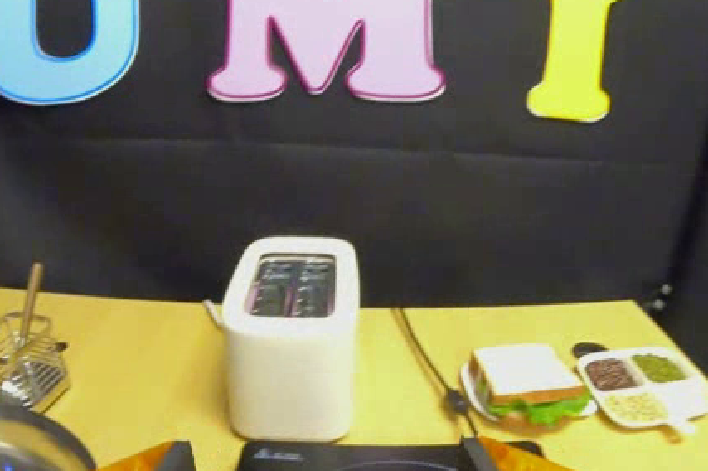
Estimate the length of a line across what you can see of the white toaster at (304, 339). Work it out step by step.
True size ≈ 11.6 cm
Endpoints: (226, 339), (357, 339)
Size in pixels = 357 - 226 = 131 px
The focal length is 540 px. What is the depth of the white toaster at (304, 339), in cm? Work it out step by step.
Depth = focal length * true size / size in pixels = 540 * 11.6 / 131 = 47.8 cm
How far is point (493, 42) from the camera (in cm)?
81.0
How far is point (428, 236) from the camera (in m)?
0.90
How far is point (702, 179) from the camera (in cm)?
90.7
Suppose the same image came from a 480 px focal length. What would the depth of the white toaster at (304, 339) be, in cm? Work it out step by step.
Depth = focal length * true size / size in pixels = 480 * 11.6 / 131 = 42.5 cm
